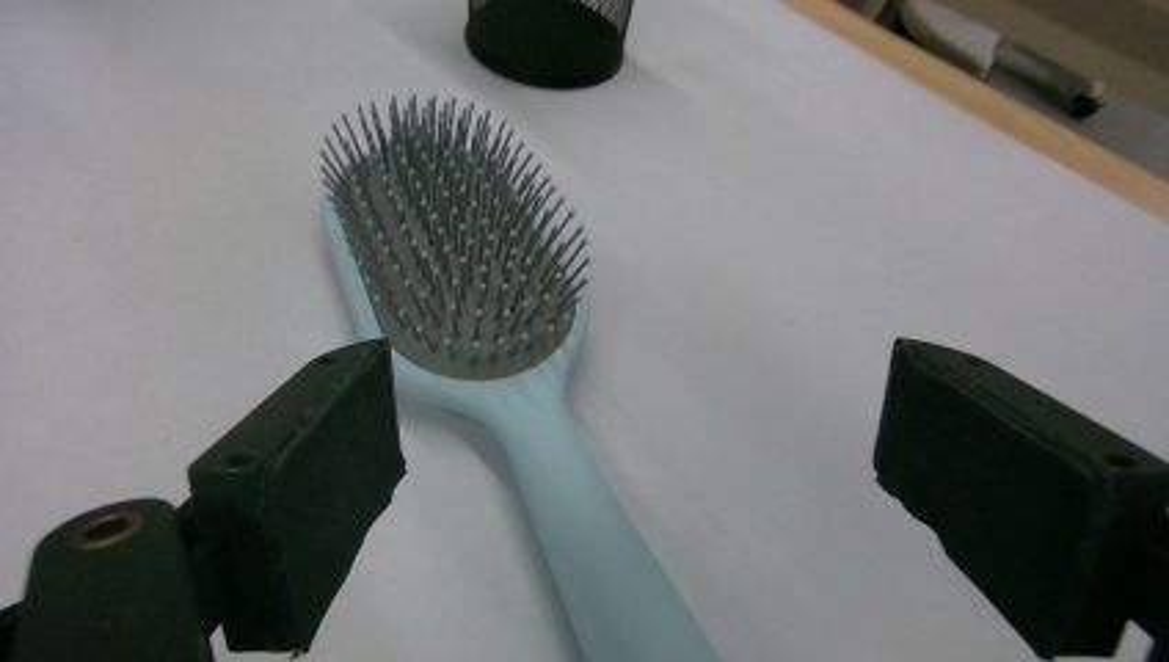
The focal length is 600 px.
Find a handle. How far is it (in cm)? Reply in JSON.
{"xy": [635, 627], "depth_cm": 14.7}
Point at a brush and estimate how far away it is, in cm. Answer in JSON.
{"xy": [453, 233], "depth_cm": 18.8}
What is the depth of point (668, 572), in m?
0.167
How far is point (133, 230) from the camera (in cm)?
20.4
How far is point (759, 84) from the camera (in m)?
0.327
